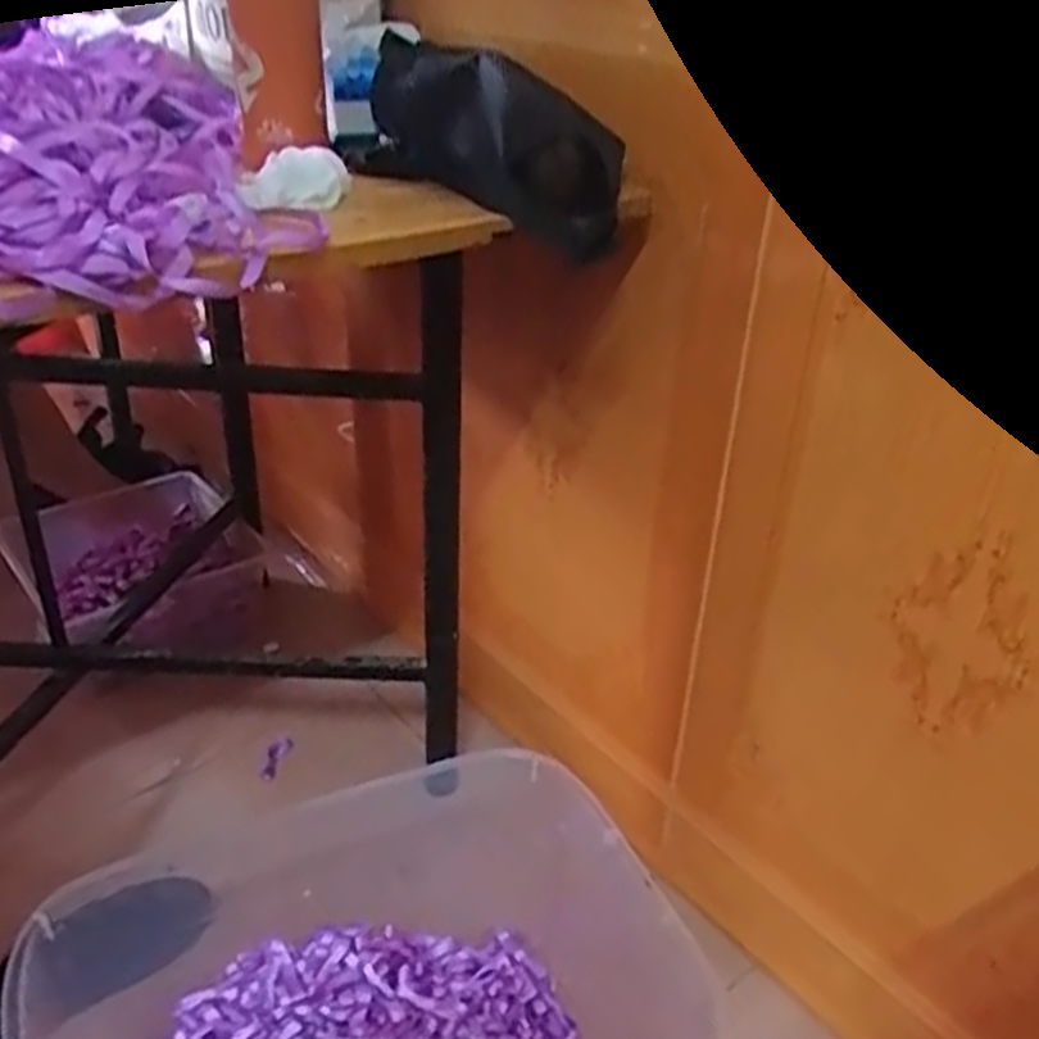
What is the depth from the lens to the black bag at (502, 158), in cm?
77.6
